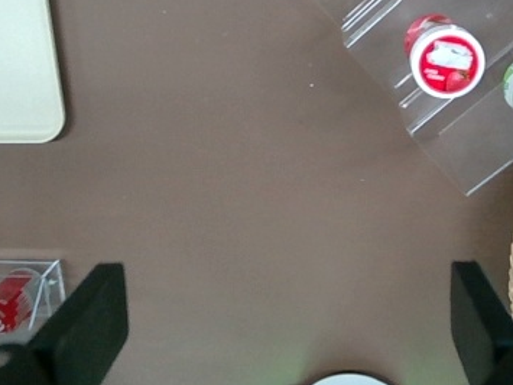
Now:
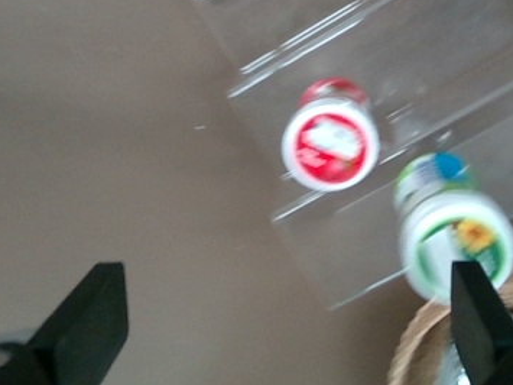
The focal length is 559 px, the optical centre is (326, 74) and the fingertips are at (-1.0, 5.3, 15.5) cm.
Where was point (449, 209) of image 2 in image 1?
out of view
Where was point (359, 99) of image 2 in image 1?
[458, 24]
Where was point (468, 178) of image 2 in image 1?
out of view
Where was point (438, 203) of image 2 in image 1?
out of view
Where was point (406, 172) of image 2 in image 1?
[511, 72]
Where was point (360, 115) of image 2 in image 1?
[466, 33]
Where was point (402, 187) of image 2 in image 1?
[510, 83]
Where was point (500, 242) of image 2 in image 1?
out of view
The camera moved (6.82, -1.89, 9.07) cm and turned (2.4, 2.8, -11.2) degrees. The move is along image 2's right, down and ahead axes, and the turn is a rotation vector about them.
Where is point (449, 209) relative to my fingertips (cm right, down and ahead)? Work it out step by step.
Match in image 1: out of view, so can't triangulate
Depth by eye: about 27.5 cm
Right of the camera = (x - centre x) * depth / focal length = (449 - 326) * 27.5 / 559 = 6.1 cm
Down from the camera = (y - centre y) * depth / focal length = (209 - 74) * 27.5 / 559 = 6.6 cm
From the fingertips = (right, down, depth) - fingertips = (6.1, 6.6, 27.5) - (-1.0, 5.3, 15.5) = (7.1, 1.3, 12.0) cm
Would closing now pinch that exact spot? no
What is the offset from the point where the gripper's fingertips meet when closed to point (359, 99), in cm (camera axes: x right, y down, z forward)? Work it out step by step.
Match in image 1: (458, 24)
Lens distortion: small
With the camera's turn undone = (458, 24) rotated by (-2.4, -2.8, 11.2) degrees = (434, 71)
Disparity in x = 434 - 359 = 75 px
Pixels from centre = 434 - 326 = 108 px
Depth = (focal length * move right - pixels from centre * move ahead) / disparity = (559 * 6.82 - 108 * 9.07) / 75 = (3812.38 - 979.56) / 75 = 2832.82 / 75 = 37.8 cm
Right of the camera = (x - centre x) * depth / focal length = (359 - 326) * 37.8 / 559 = 2.2 cm
Down from the camera = (y - centre y) * depth / focal length = (99 - 74) * 37.8 / 559 = 1.7 cm
From the fingertips = (right, down, depth) - fingertips = (2.2, 1.7, 37.8) - (-1.0, 5.3, 15.5) = (3.2, -3.6, 22.3) cm
Would closing now pinch that exact spot? no
